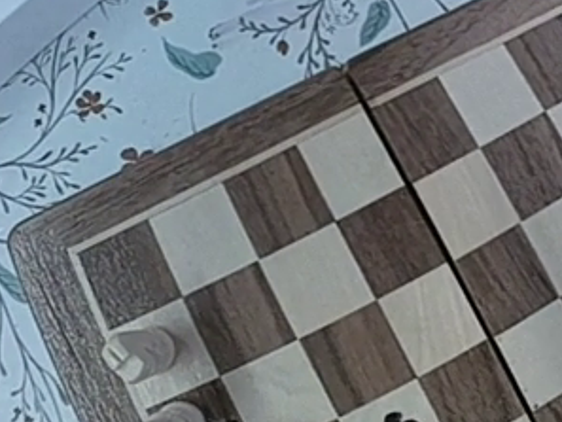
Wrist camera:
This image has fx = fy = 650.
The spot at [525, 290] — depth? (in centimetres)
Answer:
I'd estimate 21.4 centimetres.
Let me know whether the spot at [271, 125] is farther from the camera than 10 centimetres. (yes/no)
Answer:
yes
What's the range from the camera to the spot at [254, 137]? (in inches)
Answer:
9.0 inches from the camera.
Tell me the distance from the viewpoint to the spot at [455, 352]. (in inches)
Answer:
It's 8.4 inches away.
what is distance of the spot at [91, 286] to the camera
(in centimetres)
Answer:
The camera is 22.7 centimetres from the spot at [91, 286].
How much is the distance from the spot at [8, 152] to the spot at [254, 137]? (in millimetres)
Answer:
I'd say 115 millimetres.
